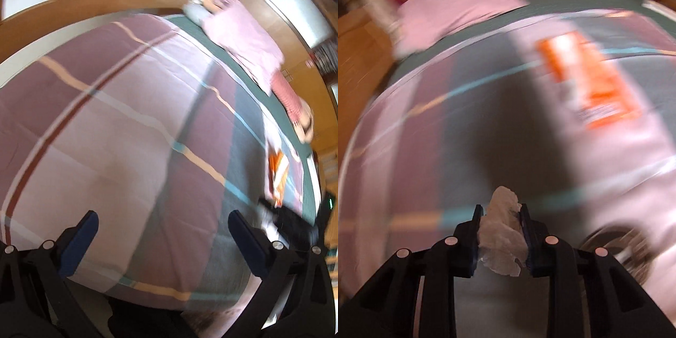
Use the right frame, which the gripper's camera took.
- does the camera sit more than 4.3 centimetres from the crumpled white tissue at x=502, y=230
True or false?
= true
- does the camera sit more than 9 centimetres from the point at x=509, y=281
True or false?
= true
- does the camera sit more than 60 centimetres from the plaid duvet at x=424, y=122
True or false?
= false
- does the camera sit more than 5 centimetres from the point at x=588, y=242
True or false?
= true
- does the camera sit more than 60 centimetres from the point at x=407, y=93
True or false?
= false
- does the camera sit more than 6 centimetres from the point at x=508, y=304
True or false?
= true
